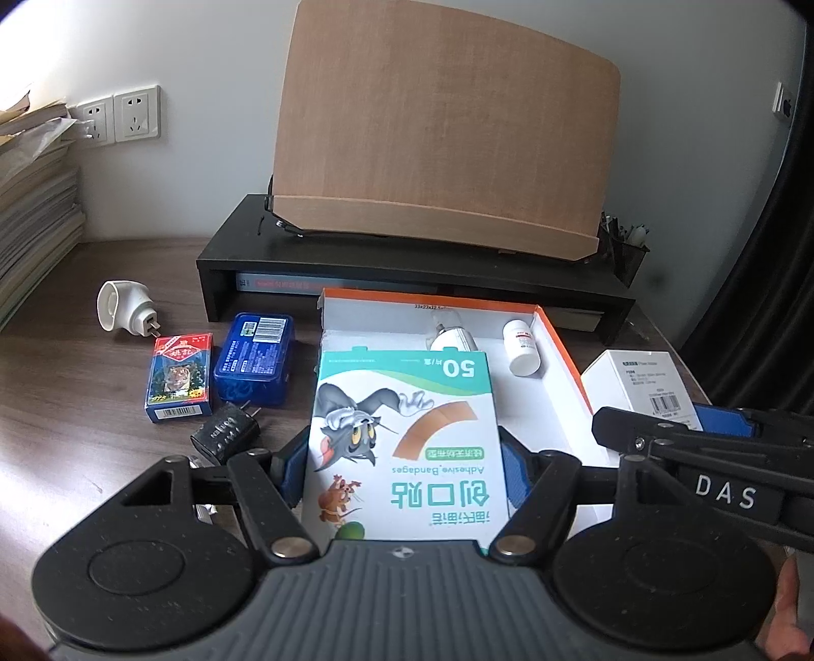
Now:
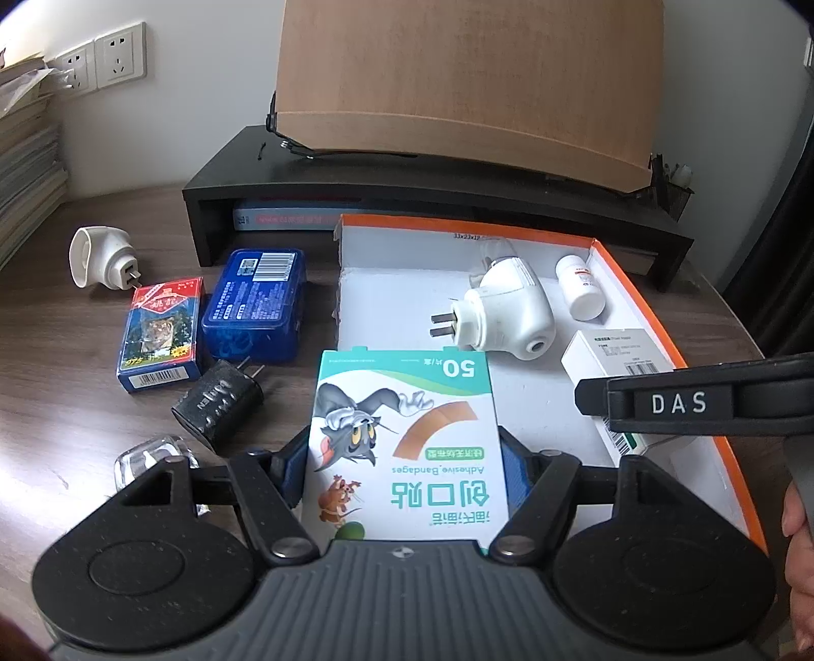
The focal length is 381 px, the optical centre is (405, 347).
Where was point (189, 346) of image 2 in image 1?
[203, 389]
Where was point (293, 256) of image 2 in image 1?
[284, 321]
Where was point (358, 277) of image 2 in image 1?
[336, 338]
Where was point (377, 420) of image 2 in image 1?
moved
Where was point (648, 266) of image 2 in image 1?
[595, 324]
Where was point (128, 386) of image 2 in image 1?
[153, 417]
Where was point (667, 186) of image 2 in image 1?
[622, 247]
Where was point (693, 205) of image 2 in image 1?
[655, 258]
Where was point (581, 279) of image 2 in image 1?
[520, 342]
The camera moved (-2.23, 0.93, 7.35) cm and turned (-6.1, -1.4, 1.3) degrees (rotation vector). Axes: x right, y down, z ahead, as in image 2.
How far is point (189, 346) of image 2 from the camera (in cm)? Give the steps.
Match in image 1: (203, 389)
Lens distortion: too large to triangulate
Depth: about 21.1 cm
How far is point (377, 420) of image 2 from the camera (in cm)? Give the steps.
Match in image 1: it moved, so can't triangulate
Depth: about 13.1 cm
